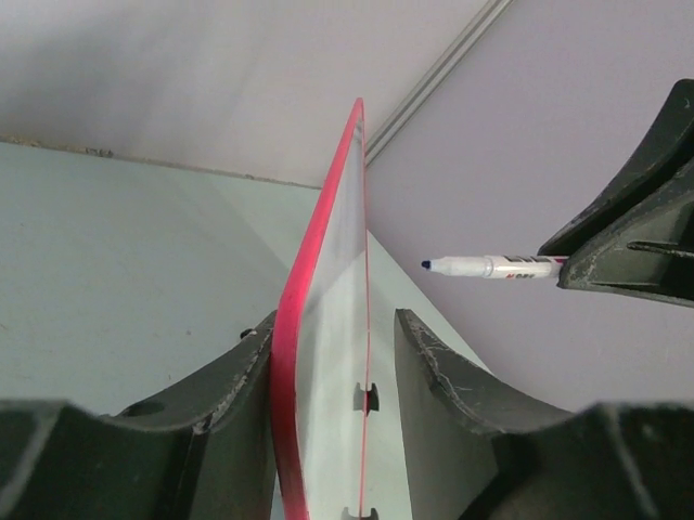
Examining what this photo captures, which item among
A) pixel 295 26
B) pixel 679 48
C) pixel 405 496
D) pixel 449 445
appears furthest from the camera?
pixel 679 48

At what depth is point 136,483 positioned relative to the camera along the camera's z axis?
4.7 centimetres

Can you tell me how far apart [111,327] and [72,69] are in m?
0.28

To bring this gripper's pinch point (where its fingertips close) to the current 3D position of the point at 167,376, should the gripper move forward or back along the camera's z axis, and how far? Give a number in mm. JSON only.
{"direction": "forward", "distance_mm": 233}

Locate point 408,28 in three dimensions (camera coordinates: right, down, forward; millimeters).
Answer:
(102, -386, 774)

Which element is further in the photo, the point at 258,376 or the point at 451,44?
the point at 451,44

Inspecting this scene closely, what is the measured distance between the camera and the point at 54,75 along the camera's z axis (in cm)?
46.1

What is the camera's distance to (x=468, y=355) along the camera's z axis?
0.86 metres

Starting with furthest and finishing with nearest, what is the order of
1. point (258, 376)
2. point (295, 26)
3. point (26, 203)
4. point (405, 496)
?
1. point (295, 26)
2. point (405, 496)
3. point (26, 203)
4. point (258, 376)

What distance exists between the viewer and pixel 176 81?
56.1 centimetres

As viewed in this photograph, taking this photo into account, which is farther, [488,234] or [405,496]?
[488,234]

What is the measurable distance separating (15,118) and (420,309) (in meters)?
0.66

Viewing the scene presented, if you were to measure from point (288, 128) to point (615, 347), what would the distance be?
0.68 meters

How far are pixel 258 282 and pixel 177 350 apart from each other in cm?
17.4

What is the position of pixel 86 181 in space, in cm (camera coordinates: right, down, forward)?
(-27.4, -8.3, 48.9)

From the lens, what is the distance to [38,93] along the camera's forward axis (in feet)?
1.52

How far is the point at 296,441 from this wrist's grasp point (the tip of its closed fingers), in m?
0.05

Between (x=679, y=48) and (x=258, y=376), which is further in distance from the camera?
(x=679, y=48)

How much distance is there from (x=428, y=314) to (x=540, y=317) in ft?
0.68

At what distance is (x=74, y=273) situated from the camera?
393 millimetres

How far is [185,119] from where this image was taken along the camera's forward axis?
2.020 feet

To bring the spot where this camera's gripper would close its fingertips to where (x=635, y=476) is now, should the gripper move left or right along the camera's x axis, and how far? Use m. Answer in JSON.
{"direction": "right", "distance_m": 0.021}

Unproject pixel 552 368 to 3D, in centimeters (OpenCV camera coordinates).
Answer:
(38.2, 20.2, 86.2)

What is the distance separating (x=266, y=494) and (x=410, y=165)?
91.4cm

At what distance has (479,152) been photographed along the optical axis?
90.0 cm

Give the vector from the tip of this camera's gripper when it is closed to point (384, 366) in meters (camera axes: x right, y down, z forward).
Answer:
(0.051, 0.123, 0.474)

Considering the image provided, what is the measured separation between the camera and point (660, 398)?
787mm
